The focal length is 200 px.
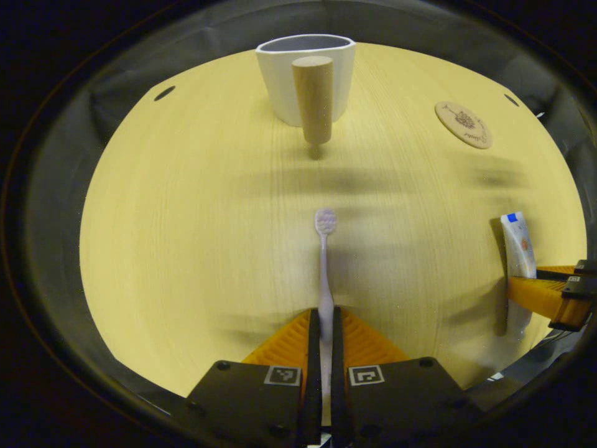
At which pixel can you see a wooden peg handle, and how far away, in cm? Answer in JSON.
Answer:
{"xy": [314, 98], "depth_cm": 8.8}

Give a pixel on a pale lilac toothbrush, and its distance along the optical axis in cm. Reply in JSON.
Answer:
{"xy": [324, 267], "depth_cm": 13.8}

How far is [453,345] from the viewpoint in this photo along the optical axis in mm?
106

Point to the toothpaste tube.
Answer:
(518, 249)

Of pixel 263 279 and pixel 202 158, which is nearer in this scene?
pixel 263 279

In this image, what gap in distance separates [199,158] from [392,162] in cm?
18.7

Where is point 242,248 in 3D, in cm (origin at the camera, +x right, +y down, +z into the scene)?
(-4.4, 2.1, 15.0)

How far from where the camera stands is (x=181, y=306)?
0.475 ft

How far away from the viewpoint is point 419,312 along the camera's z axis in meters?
0.121

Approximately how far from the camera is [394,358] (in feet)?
0.222

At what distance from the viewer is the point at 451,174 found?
0.144m

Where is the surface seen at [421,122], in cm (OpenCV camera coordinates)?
(13.2, -13.1, 16.2)

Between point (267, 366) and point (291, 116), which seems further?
point (291, 116)

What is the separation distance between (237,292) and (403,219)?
0.146 m

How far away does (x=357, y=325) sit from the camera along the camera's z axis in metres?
0.107

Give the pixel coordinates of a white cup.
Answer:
(306, 74)

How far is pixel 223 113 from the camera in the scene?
19.2 cm

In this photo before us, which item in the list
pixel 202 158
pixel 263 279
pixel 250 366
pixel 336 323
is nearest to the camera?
pixel 250 366

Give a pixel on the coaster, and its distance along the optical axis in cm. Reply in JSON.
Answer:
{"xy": [463, 124], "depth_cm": 15.4}

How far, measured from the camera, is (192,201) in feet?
0.547

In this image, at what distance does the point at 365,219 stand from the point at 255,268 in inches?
3.70

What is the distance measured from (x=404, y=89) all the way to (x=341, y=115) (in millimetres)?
122
